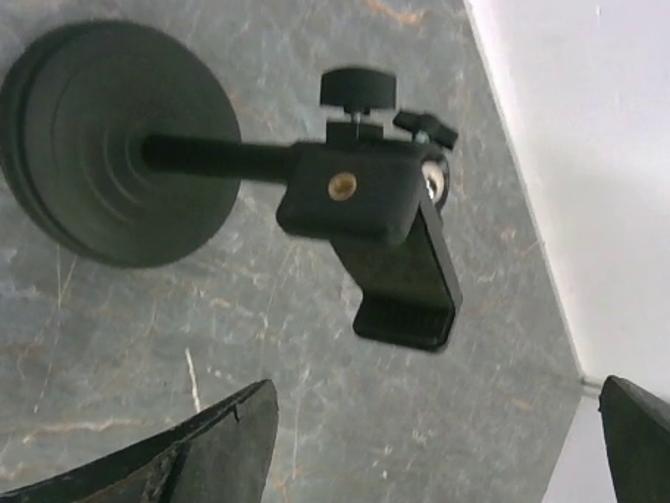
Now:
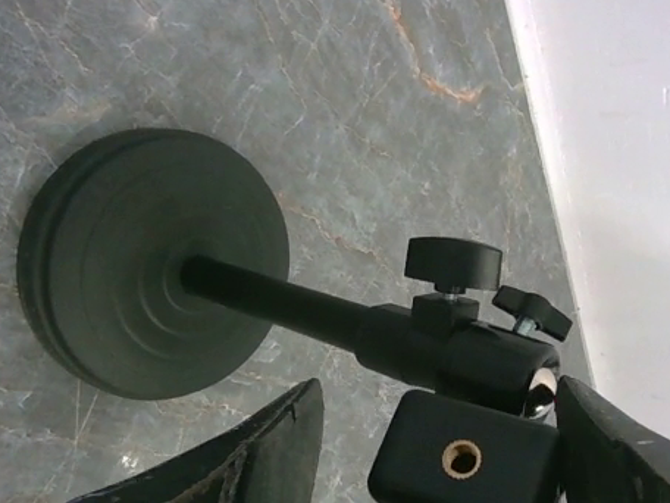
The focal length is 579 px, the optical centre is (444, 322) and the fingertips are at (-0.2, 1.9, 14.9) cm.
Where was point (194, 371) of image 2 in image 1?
[162, 243]
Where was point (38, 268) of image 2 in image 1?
[14, 133]
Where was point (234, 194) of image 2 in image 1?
[186, 84]
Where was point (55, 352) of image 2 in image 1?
[34, 212]
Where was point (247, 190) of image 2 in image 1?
[198, 80]
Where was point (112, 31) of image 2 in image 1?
out of view
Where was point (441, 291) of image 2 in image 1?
[349, 113]
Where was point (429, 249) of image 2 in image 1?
[336, 78]
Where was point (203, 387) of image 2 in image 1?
[172, 261]
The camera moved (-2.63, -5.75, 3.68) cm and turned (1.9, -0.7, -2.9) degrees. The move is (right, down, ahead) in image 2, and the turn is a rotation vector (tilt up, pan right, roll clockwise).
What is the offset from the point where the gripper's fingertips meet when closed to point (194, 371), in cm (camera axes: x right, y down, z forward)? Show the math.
Same point in image 1: (162, 243)
Lens distortion: small
Without the rotation = (162, 243) rotated by (-1.9, 0.7, 2.9) degrees = (176, 249)
Parallax in y = 249 - 371 = -122 px
Pixels from centre = 249 - 322 = -73 px
Depth = (focal length × move down - pixels from centre × move ahead) / parallax = (579 × (-5.75) - (-73) × 3.68) / (-122) = (-3329.25 - (-268.64)) / (-122) = -3060.61 / (-122) = 25.1 cm
Right of the camera = (x - centre x) × depth / focal length = (194 - 444) × 25.1 / 579 = -10.8 cm
Down from the camera = (y - centre y) × depth / focal length = (371 - 322) × 25.1 / 579 = 2.1 cm
From the fingertips = (right, down, depth) - fingertips = (-10.8, 2.1, 25.1) - (-0.2, 1.9, 14.9) = (-10.6, 0.2, 10.2) cm
Would the fingertips close on that exact spot? no
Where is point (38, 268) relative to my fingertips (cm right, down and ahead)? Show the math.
Same point in image 1: (14, 133)
Lens distortion: small
Without the rotation = (14, 133) rotated by (-1.9, 0.7, 2.9) degrees = (39, 135)
Parallax in y = 135 - 268 = -133 px
Pixels from centre = 135 - 322 = -187 px
Depth = (focal length × move down - pixels from centre × move ahead) / parallax = (579 × (-5.75) - (-187) × 3.68) / (-133) = (-3329.25 - (-688.16)) / (-133) = -2641.09 / (-133) = 19.9 cm
Right of the camera ≈ -14.2 cm
Down from the camera ≈ -1.9 cm
From the fingertips = (right, down, depth) - fingertips = (-14.2, -1.9, 19.9) - (-0.2, 1.9, 14.9) = (-14.0, -3.8, 5.0) cm
Would the fingertips close on that exact spot? no
